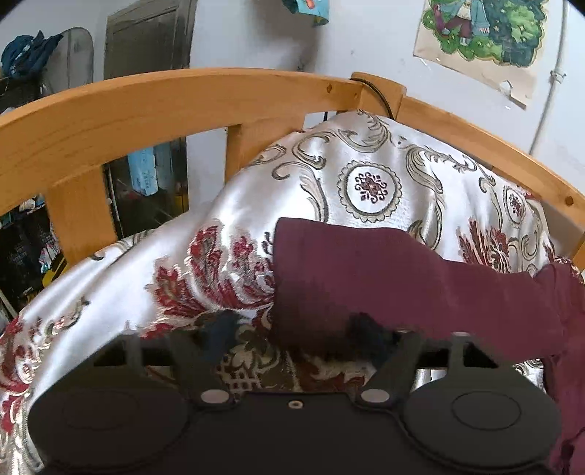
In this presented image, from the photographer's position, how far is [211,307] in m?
0.153

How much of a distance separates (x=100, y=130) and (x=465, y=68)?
59.0cm

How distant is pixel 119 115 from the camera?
130 millimetres

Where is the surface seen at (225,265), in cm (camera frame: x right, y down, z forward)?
(-4.4, 0.8, 16.9)

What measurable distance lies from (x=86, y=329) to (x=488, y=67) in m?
0.671

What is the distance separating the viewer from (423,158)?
28.0cm

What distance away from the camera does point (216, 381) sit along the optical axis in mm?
65

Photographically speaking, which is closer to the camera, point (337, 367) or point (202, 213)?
point (337, 367)

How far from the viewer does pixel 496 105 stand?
0.372 meters

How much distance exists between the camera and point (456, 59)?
1.208 feet

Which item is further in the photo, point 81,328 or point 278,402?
point 81,328

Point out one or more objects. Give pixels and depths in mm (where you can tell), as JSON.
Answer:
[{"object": "patterned bedspread", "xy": [366, 183], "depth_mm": 259}, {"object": "maroon sleeve", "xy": [384, 278]}]

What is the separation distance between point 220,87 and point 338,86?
0.798 ft

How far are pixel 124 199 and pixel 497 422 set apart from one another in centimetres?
152.8

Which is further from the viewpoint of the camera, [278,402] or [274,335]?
[274,335]

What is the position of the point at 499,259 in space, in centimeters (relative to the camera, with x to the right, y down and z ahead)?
(26.6, 0.8, 28.7)

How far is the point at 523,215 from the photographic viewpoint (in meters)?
0.331

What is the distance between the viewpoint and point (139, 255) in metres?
0.161
